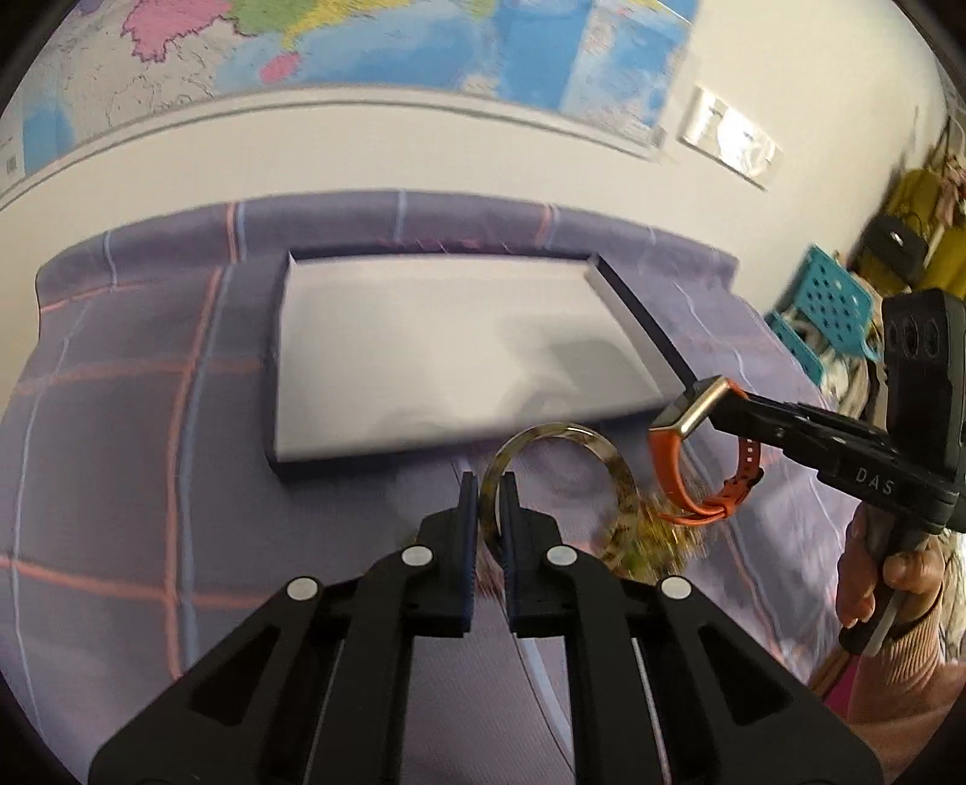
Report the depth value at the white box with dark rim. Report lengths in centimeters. 23.7
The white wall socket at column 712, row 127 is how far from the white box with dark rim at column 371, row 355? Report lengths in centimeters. 51.2
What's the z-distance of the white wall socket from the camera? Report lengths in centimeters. 33.3
